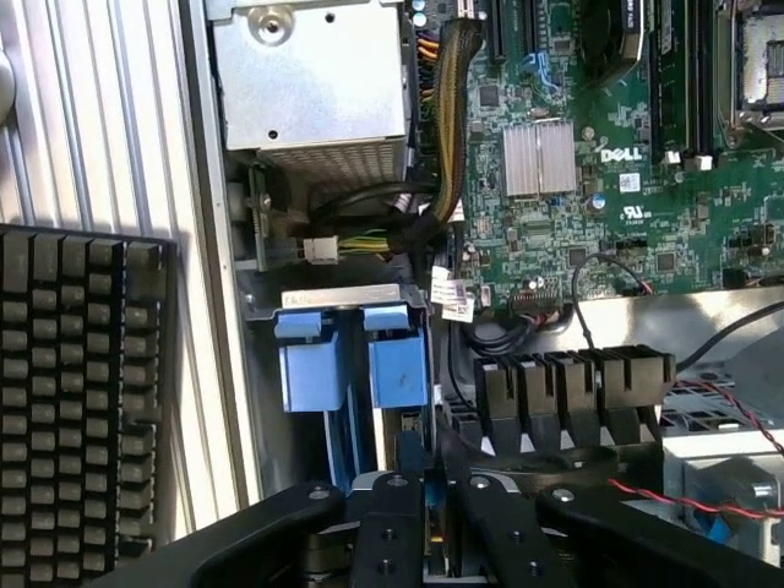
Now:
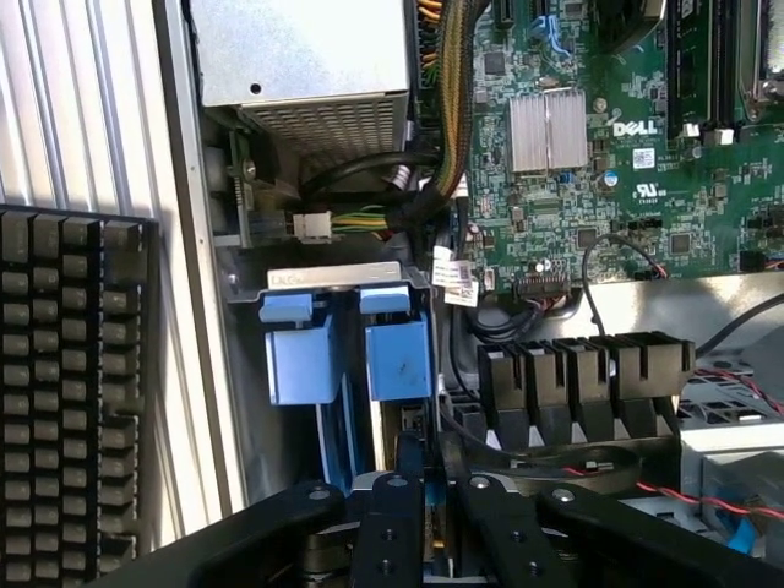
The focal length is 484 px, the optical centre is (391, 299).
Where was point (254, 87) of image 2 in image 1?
[271, 133]
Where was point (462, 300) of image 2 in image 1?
[458, 316]
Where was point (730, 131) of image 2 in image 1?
[709, 158]
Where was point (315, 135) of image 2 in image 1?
[323, 168]
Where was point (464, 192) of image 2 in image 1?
[460, 217]
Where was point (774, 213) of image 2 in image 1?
[754, 233]
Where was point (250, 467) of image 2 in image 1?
[264, 469]
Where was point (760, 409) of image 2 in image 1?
[738, 418]
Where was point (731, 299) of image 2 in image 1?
[717, 314]
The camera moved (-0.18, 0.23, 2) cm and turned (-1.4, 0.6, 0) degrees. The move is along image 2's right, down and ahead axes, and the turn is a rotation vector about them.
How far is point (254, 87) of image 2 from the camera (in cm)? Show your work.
Same point in image 1: (271, 133)
Lens distortion: small
With the camera's turn undone = (271, 133) rotated by (1.4, -0.6, 0) degrees = (265, 119)
Parallax in y = 119 - 87 = 32 px
Pixels from centre = 119 - 299 = -180 px
Depth = (focal length × move down - pixels from centre × move ahead) / parallax = (484 × 0.23 - (-180) × 2) / 32 = (111.32 - (-360)) / 32 = 471.32 / 32 = 14.7 cm
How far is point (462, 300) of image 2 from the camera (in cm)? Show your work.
Same point in image 1: (458, 316)
Lens distortion: small
With the camera's turn undone = (458, 316) rotated by (1.4, -0.6, 0) degrees = (453, 304)
Parallax in x = 453 - 462 = -9 px, too small to triangulate
Depth by eye ≈ 24.3 cm
